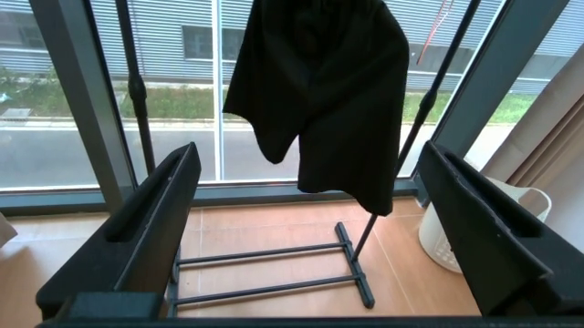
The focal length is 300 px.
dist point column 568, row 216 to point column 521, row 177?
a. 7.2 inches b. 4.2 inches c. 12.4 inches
c. 12.4 inches

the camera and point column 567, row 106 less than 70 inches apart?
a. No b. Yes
b. Yes

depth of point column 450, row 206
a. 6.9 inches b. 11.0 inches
a. 6.9 inches

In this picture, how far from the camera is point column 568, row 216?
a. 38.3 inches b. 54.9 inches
b. 54.9 inches

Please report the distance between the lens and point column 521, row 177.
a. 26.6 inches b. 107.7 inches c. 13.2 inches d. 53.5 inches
d. 53.5 inches

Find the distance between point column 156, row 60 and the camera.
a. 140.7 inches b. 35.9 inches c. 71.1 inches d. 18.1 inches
b. 35.9 inches

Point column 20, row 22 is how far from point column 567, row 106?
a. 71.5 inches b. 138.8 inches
a. 71.5 inches

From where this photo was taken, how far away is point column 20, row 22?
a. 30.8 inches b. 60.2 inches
a. 30.8 inches

